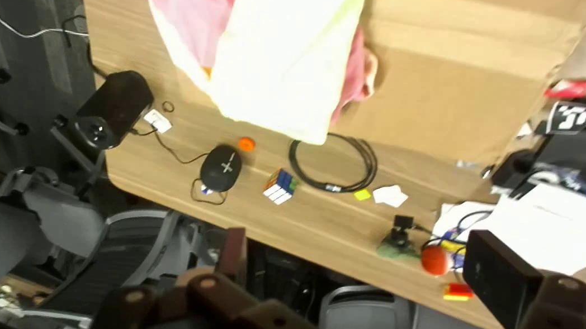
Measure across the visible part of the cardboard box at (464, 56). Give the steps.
True span ≈ 21.4 cm
Opposite edges: (365, 32), (552, 77)
Apparent span = √((552 - 365)² + (77 - 32)²) = 192 px
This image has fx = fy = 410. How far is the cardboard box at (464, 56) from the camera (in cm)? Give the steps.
Distance from the camera = focal length · true span / apparent span = 410 · 21.4 / 192 = 45.7 cm
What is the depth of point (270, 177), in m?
1.162
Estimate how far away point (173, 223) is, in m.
1.887
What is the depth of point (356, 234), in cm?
126.0
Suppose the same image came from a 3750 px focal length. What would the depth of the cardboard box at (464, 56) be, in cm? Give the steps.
Distance from the camera = focal length · true span / apparent span = 3750 · 21.4 / 192 = 418.0 cm
